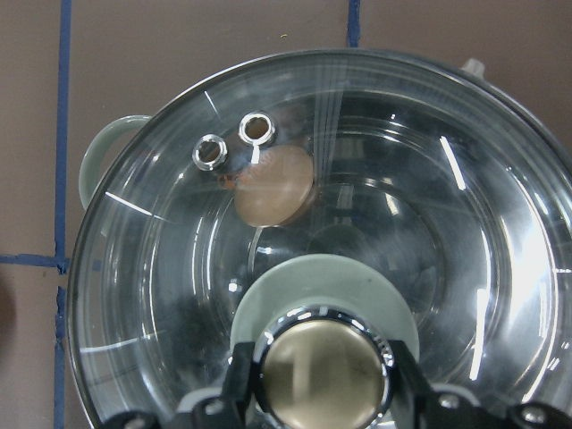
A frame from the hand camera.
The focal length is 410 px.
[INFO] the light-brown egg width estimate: 5.6 centimetres
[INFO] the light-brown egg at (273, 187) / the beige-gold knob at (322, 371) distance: 14.4 centimetres
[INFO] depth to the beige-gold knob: 12.7 centimetres
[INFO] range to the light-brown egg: 25.4 centimetres
